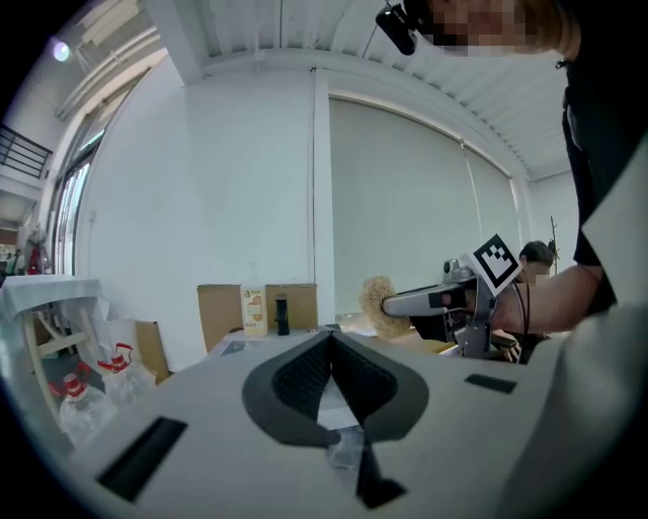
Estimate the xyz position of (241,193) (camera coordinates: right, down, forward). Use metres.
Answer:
(-0.448, -0.339, 0.712)

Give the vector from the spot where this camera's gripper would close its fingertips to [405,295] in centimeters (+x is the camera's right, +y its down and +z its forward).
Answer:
(9.5, -0.4, 7.4)

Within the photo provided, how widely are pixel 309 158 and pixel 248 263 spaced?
0.656 meters

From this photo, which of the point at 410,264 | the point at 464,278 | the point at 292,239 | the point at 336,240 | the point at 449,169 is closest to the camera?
the point at 464,278

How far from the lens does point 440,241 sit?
114.6 centimetres

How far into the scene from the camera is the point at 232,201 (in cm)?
70.1

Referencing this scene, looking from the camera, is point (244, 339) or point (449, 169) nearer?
point (244, 339)

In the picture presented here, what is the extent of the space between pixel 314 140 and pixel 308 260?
703 millimetres

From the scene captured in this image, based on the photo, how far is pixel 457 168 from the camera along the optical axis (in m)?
1.281

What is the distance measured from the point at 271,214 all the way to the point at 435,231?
1.280 metres

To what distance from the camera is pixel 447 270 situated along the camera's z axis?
0.206 metres

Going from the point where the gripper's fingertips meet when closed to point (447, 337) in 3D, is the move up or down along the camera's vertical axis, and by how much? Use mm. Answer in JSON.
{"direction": "down", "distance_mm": 66}

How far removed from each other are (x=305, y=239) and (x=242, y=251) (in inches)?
12.60

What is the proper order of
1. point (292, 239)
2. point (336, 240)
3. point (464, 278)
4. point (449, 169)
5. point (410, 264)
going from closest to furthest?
point (464, 278) < point (292, 239) < point (336, 240) < point (410, 264) < point (449, 169)

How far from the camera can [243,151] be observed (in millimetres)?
717

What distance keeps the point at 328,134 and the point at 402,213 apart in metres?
0.764

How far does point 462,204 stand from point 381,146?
1046 mm

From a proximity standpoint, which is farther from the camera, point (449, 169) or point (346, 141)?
point (449, 169)

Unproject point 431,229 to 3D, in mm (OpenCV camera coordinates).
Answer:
(889, -234, 1132)

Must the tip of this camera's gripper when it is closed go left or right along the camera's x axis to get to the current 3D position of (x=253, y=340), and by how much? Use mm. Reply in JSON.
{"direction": "left", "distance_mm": 298}

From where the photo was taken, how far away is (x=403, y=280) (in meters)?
1.057

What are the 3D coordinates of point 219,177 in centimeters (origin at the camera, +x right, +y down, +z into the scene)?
(-59.4, -44.0, 68.9)

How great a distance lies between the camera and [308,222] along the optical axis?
76.3 cm

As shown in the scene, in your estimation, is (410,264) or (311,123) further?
(410,264)

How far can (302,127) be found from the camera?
2.557 ft

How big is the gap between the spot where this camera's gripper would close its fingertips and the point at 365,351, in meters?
0.035

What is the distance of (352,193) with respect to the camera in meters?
1.012
